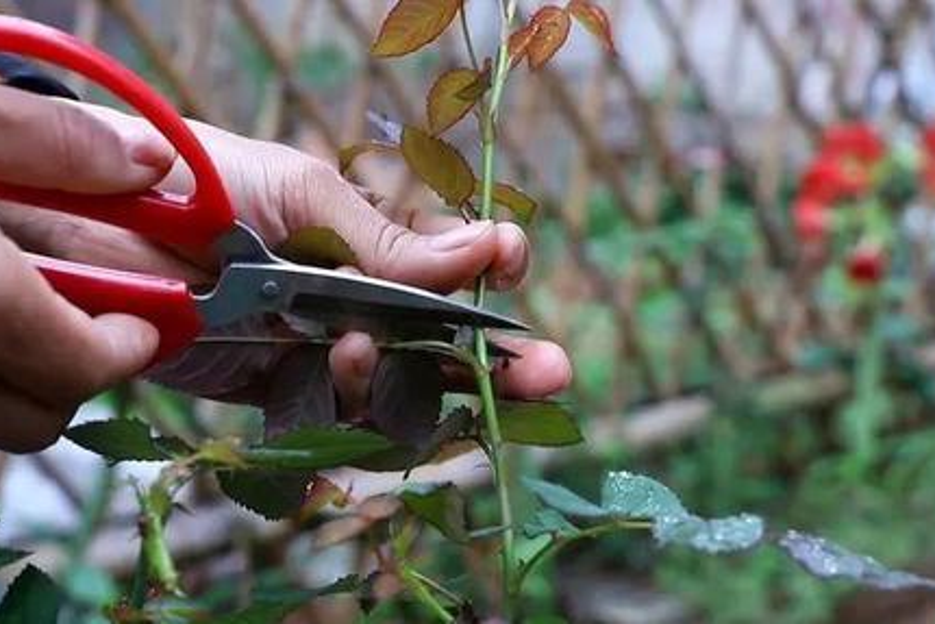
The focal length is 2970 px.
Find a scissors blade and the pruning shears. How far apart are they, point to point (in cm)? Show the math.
Scissors blade: at (335, 301), depth: about 81.1 cm
Pruning shears: at (179, 220), depth: about 80.1 cm
Difference across the image: about 4.7 cm
Depth difference = 81.1 - 80.1 = 1.0 cm
Total distance = sqrt(difference across the image^2 + depth difference^2) = sqrt(4.7^2 + 1.0^2) = 4.8 cm
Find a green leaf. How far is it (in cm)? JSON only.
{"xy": [851, 564], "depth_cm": 73.6}
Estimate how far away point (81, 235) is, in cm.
83.1
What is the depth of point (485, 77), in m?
0.783
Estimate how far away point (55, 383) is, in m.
0.704
